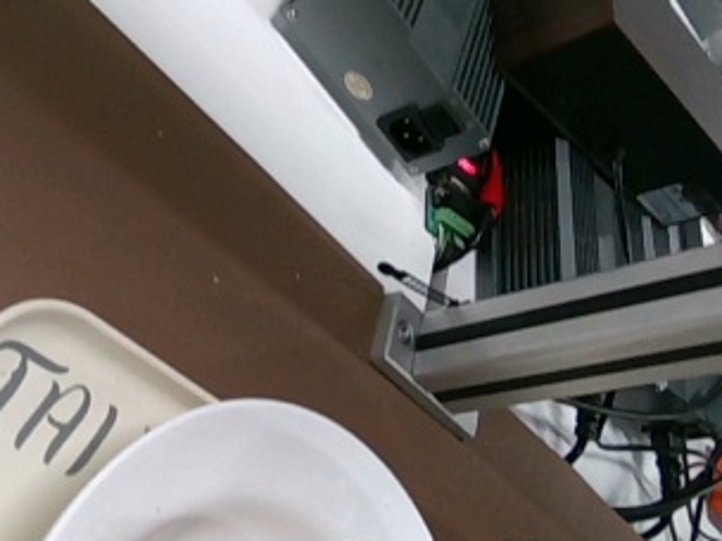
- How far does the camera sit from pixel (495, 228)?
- 21.7 inches
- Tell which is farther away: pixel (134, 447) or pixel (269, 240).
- pixel (269, 240)
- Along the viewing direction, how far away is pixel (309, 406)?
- 15.6 inches
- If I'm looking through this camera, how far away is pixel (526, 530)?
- 20.2 inches
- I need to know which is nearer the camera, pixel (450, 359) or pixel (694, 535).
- pixel (450, 359)
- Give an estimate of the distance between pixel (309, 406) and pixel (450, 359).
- 3.1 inches
